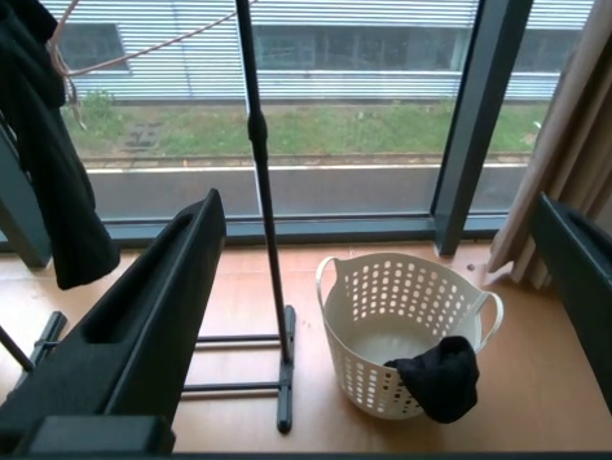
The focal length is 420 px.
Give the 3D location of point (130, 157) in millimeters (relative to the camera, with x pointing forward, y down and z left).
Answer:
(1450, -243, 583)

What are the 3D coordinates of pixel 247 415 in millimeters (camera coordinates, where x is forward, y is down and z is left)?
(1186, 520, 160)

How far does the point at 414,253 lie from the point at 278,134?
67.9 centimetres

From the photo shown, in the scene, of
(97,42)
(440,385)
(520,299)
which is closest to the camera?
(440,385)

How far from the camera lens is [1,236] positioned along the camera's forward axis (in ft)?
5.276

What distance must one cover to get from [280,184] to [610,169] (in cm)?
104.0

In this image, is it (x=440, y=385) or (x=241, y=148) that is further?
(x=241, y=148)

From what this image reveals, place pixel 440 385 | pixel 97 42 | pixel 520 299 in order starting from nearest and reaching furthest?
pixel 440 385 → pixel 97 42 → pixel 520 299

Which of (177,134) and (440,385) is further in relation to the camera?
(177,134)

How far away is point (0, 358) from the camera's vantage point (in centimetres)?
132.7

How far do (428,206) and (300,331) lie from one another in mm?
718

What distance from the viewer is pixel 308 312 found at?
139.3cm

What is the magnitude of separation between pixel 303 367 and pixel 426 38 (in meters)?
1.036

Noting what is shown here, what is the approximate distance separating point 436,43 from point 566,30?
0.363m

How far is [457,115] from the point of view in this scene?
1.323 metres

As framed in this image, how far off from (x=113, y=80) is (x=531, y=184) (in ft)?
4.163

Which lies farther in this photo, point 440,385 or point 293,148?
point 293,148

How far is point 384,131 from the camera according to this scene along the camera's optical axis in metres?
1.380

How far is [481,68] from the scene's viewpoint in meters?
1.130

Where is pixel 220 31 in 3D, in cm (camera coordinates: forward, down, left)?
(114.0, -53.2, 22.6)

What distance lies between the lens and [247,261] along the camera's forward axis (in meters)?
1.526

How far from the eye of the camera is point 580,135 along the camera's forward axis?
1.058 m

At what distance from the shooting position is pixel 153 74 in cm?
123.9
